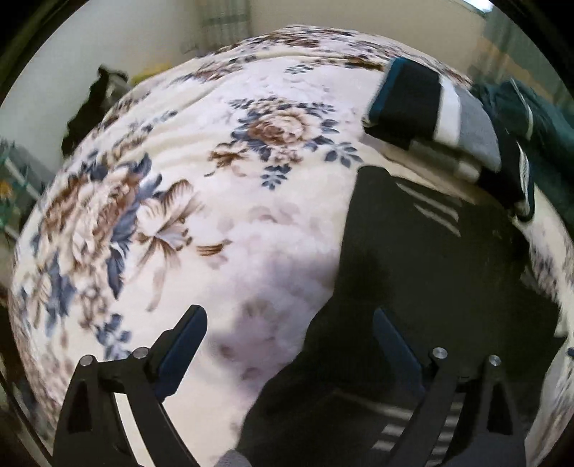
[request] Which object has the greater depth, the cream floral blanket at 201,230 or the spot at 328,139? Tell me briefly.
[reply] The spot at 328,139, by depth.
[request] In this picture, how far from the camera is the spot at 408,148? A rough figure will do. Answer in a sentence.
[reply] I'd estimate 23 centimeters.
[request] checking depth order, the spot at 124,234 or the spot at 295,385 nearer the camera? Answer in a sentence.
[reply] The spot at 295,385 is nearer.
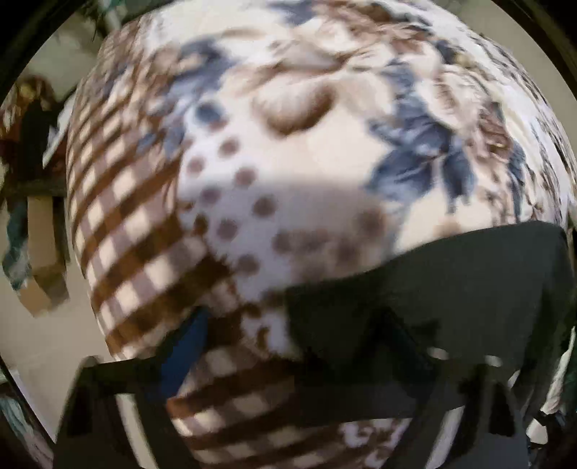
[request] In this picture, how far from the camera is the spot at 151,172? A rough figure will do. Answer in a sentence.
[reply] I'd estimate 10 centimeters.
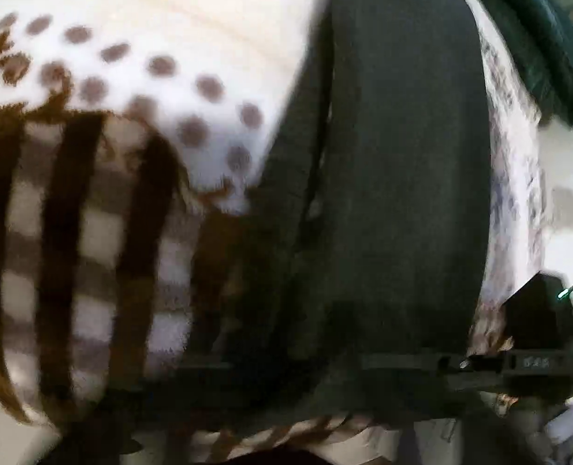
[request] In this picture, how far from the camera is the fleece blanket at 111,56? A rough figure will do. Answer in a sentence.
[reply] I'd estimate 9 centimeters.
